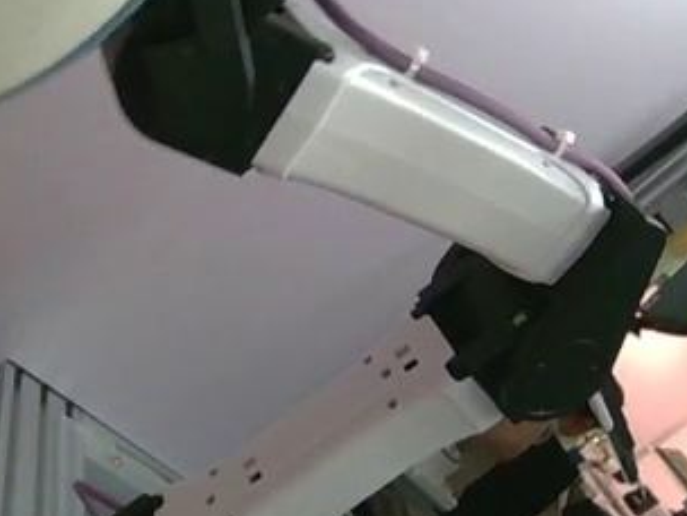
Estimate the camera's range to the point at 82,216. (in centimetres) 72.1 cm.
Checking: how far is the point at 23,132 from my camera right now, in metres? 0.670 m.
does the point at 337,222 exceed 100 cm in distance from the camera Nope.
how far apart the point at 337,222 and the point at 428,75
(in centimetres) 42.4 cm.
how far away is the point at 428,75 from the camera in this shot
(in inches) 14.8 in.
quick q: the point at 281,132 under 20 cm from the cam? Nope.
